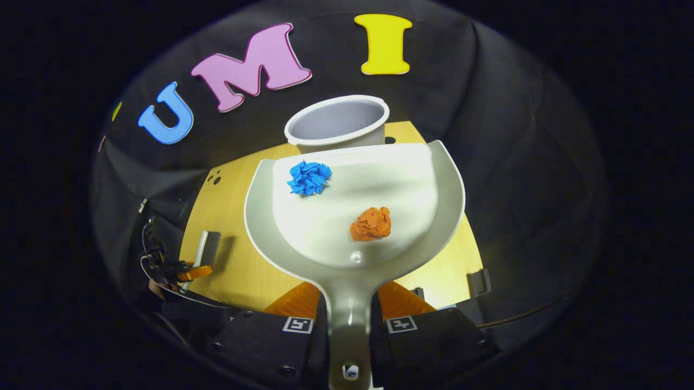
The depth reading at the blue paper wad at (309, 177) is 17.7 cm.
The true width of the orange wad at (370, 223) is 3.8 cm.
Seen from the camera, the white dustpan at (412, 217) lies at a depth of 15.5 cm.
